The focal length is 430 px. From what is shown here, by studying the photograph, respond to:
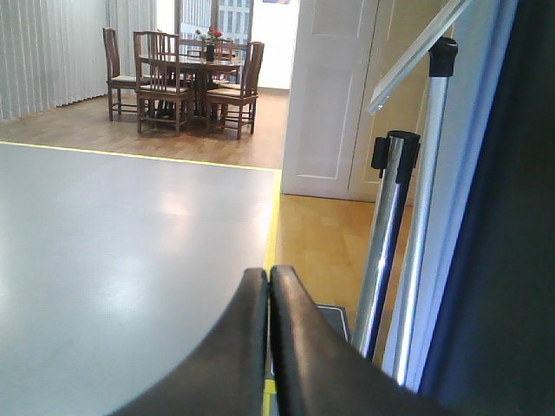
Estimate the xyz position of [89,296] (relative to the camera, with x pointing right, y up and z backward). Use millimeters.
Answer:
(-695, -414, -1721)

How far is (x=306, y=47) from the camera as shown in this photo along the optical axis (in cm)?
272.1

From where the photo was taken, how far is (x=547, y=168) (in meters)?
0.710

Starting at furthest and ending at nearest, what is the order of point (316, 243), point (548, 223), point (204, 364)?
point (316, 243) → point (548, 223) → point (204, 364)

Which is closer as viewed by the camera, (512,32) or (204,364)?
(204,364)

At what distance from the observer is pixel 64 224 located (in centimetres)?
231.8

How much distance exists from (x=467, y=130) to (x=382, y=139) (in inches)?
6.34

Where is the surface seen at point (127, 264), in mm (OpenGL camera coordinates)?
(-628, -332, -1979)

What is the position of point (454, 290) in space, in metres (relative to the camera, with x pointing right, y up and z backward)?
(0.403, -0.209, -0.922)

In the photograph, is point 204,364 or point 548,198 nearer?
point 204,364

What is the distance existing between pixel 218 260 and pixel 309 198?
1.118m

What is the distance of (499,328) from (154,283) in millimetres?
1400

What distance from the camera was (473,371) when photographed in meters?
0.848

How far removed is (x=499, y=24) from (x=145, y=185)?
2553 millimetres

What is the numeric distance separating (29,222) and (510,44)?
2325 millimetres

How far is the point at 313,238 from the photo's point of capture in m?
2.415

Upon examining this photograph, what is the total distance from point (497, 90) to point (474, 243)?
0.305 m

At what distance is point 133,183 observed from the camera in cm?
300.6

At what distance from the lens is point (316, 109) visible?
2.894 metres

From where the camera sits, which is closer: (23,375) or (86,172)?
(23,375)

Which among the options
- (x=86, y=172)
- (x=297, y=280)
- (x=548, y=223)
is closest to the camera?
(x=297, y=280)

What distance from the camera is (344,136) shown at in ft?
9.607

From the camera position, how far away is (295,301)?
0.095 metres
